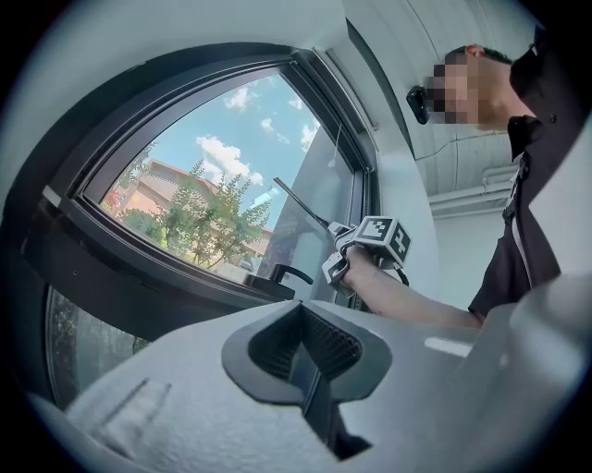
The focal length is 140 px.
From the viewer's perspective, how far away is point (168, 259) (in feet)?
0.429

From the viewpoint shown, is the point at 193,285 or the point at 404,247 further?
the point at 404,247

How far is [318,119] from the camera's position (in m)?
0.543

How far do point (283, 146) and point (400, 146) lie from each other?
2.737 feet

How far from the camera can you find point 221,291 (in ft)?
0.491

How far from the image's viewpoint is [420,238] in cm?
44.5

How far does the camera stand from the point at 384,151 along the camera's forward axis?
795mm

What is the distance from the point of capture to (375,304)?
19.5cm

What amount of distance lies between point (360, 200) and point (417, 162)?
1.352 meters

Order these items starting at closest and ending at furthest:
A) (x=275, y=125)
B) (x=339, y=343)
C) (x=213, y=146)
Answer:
(x=339, y=343), (x=213, y=146), (x=275, y=125)

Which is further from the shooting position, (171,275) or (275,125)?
(275,125)

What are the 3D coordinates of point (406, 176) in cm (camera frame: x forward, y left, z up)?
(60.2, -57.4, 30.5)

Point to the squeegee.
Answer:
(302, 202)

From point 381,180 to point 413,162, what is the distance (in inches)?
8.82

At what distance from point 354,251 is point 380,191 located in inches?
23.74

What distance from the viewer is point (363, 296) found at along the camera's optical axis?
215 millimetres

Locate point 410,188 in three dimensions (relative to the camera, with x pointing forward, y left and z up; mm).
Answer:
(562, -550, 224)

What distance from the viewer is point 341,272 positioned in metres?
0.250

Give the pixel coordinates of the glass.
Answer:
(213,202)
